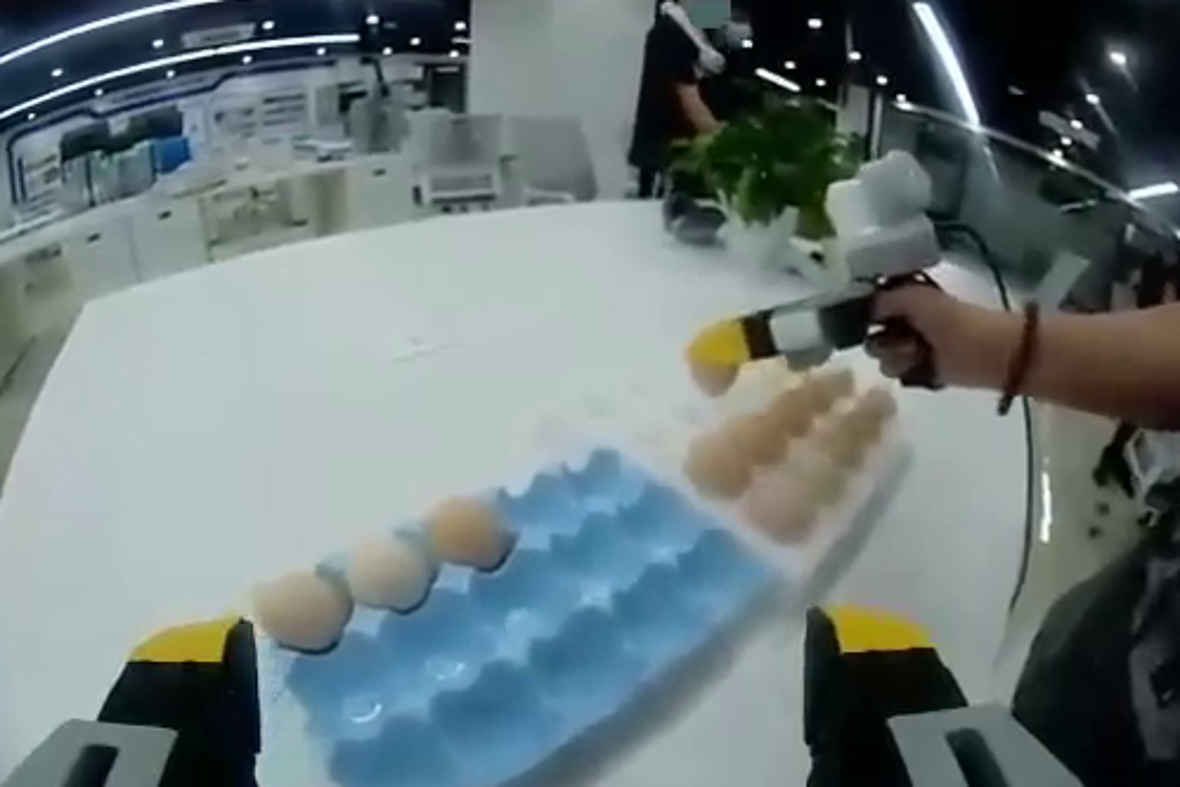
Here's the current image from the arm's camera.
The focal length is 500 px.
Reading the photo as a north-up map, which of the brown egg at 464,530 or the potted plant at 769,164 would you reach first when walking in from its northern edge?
the potted plant

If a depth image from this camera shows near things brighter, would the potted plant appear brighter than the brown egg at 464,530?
no

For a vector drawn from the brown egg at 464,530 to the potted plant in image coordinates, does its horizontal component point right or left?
right

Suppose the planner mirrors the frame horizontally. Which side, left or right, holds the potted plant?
left

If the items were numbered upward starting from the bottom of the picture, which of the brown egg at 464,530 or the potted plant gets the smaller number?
the brown egg

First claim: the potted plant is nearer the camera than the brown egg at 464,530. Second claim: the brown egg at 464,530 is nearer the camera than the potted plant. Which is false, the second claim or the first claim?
the first claim

